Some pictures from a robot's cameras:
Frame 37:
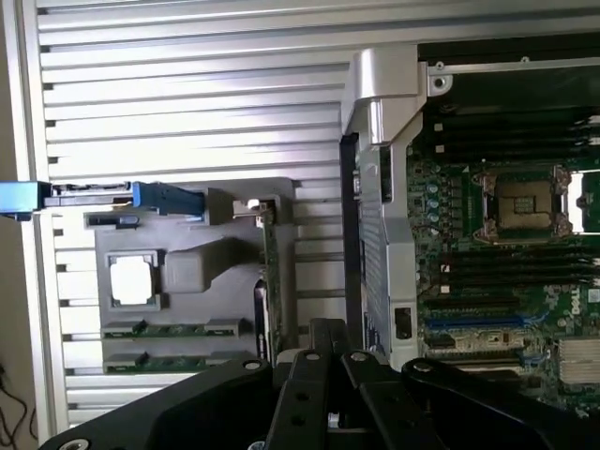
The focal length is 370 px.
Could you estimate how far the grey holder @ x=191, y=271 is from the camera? 254 mm
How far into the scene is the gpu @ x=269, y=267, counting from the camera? 323 mm
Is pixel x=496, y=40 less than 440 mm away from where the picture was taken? yes
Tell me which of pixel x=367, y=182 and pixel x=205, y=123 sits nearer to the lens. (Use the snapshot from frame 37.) pixel x=367, y=182
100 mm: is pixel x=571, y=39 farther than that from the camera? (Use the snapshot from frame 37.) yes
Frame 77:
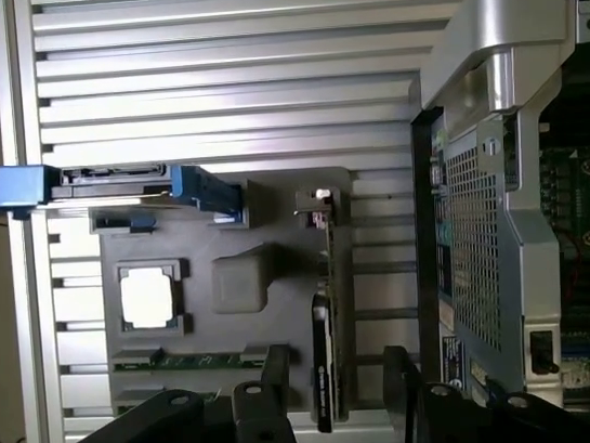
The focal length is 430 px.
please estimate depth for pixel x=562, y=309 328 mm
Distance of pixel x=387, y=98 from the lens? 361 mm
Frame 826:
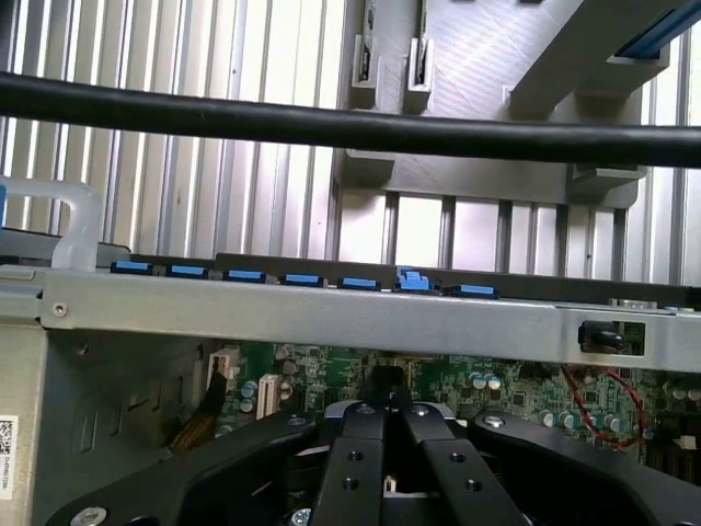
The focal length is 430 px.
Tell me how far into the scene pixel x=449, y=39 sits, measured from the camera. 298 mm
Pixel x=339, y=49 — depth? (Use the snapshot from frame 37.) 386 mm
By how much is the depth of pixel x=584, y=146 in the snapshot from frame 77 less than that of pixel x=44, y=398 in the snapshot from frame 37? 92 mm
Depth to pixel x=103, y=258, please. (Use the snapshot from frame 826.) 266 mm
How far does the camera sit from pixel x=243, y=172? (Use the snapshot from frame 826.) 304 mm
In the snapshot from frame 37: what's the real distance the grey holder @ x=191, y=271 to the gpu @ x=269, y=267 84 mm
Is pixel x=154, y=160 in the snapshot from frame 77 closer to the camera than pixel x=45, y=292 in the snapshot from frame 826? no
